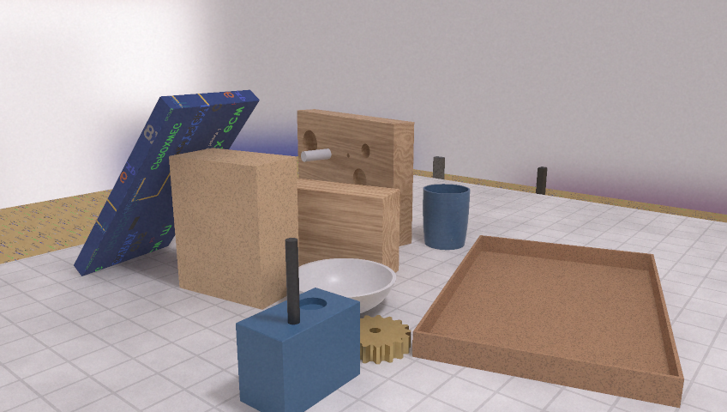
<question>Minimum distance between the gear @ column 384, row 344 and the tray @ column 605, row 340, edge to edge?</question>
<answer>4 millimetres.</answer>
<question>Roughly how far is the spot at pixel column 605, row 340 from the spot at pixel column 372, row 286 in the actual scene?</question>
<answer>187 millimetres.</answer>
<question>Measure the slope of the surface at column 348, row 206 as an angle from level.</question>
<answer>90 deg.</answer>
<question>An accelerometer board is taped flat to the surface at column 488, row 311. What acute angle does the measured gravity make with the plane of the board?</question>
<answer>90 deg.</answer>
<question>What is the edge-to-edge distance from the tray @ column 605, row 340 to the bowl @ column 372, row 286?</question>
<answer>35 millimetres.</answer>
